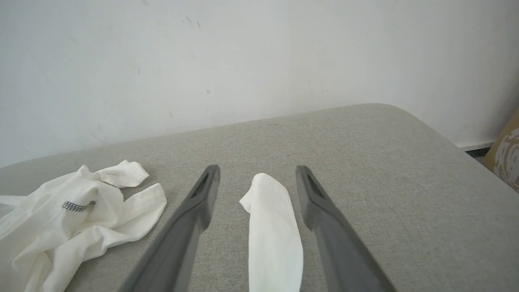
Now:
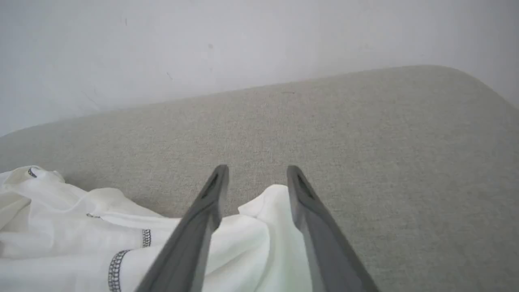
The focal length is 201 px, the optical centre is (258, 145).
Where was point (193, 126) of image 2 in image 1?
[201, 150]
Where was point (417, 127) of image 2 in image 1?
[362, 143]
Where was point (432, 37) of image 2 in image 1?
[373, 83]
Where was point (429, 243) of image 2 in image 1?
[373, 207]
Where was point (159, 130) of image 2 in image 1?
[171, 154]
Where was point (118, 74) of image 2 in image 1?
[124, 113]
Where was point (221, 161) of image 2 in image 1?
[227, 170]
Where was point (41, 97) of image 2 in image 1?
[41, 133]
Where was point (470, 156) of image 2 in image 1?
[397, 157]
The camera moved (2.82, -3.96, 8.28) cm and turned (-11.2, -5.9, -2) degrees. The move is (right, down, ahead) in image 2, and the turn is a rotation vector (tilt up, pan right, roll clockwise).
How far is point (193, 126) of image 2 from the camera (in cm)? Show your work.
Same point in image 1: (201, 150)
Lens distortion: small
With the camera's turn undone = (201, 150) rotated by (11.2, 5.9, 2) degrees = (223, 109)
Parallax in x = 223 - 193 = 30 px
Pixels from centre = 223 - 258 = -35 px
Depth = (focal length * move right - pixels from centre * move ahead) / parallax = (201 * 2.82 - (-35) * 8.28) / 30 = (566.82 - (-289.8)) / 30 = 856.62 / 30 = 28.6 cm
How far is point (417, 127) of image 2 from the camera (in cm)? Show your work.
Same point in image 1: (362, 143)
Lens distortion: small
With the camera's turn undone = (362, 143) rotated by (11.2, 5.9, 2) degrees = (393, 106)
Parallax in x = 393 - 417 = -24 px
Pixels from centre = 393 - 258 = 135 px
Depth = (focal length * move right - pixels from centre * move ahead) / parallax = (201 * 2.82 - 135 * 8.28) / (-24) = (566.82 - 1117.8) / (-24) = -550.98 / (-24) = 23.0 cm
